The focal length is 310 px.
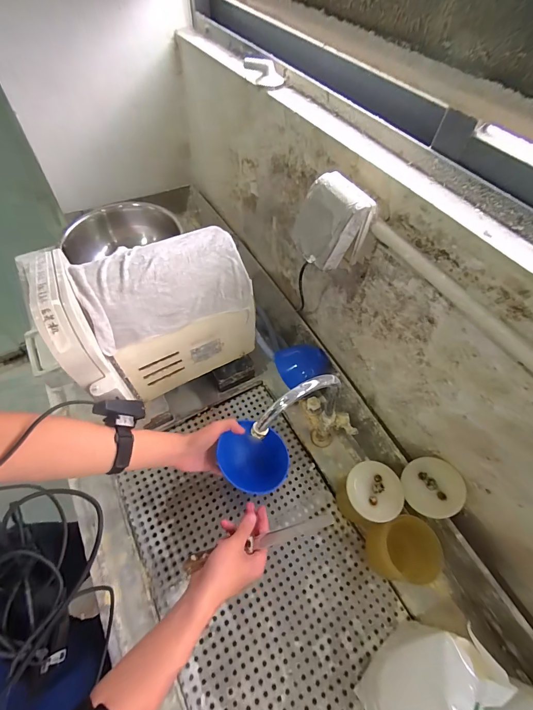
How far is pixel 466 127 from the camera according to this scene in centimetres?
39.8

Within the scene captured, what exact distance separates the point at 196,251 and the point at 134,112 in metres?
0.790

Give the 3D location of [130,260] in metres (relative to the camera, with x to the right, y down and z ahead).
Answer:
(-0.238, -0.166, 0.547)

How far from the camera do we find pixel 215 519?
0.640 meters

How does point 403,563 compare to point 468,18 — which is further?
point 403,563

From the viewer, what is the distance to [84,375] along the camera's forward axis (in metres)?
0.469

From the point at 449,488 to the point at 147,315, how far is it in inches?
24.11

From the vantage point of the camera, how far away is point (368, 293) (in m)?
0.588

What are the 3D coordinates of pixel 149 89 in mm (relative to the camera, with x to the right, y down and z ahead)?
(-355, -802, 944)

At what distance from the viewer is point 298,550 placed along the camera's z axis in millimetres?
618

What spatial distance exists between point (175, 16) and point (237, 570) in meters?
1.181

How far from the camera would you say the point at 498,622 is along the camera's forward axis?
0.541 meters

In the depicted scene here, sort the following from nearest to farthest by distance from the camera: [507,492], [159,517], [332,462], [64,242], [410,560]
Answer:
[507,492]
[410,560]
[159,517]
[332,462]
[64,242]

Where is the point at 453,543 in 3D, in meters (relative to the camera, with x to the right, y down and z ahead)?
(0.335, 0.339, 0.559)

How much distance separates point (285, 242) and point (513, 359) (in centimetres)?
54.3

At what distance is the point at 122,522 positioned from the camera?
62.6 cm

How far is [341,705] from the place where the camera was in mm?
506

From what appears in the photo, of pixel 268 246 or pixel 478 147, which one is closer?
pixel 478 147

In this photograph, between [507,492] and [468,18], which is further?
[507,492]

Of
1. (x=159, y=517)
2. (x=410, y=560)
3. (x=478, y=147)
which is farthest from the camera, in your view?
(x=159, y=517)

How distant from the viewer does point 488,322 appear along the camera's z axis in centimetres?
38.5

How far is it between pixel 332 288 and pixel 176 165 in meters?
0.724

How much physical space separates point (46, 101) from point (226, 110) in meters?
0.760
